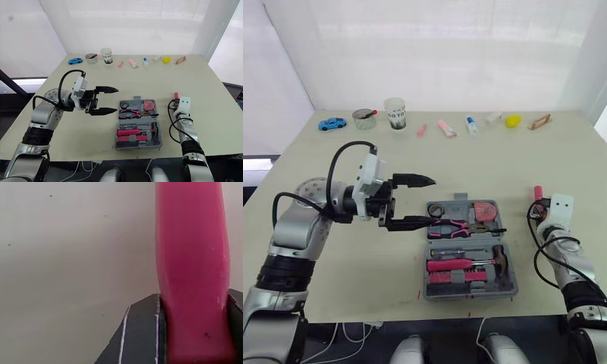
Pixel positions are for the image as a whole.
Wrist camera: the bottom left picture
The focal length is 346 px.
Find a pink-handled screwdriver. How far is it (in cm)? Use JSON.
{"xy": [190, 229], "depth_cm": 9.5}
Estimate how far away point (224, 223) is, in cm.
9.8
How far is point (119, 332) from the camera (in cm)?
7.4
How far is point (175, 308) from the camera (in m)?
0.084
